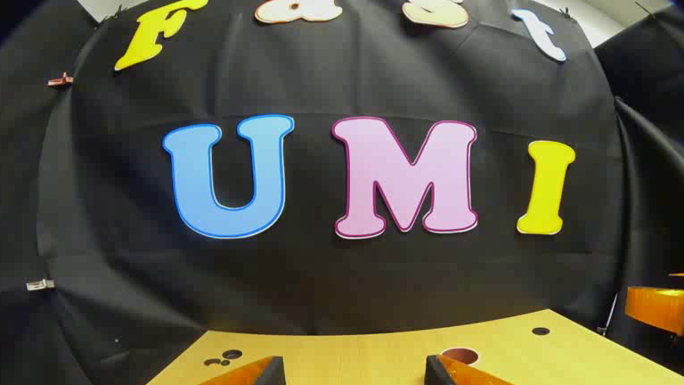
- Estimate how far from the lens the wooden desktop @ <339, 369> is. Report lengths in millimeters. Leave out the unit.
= 517
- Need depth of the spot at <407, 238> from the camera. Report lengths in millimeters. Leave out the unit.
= 661
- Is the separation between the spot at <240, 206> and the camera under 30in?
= yes
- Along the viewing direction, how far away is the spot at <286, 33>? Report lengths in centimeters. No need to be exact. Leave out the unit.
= 65
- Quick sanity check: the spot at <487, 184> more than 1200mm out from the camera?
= no
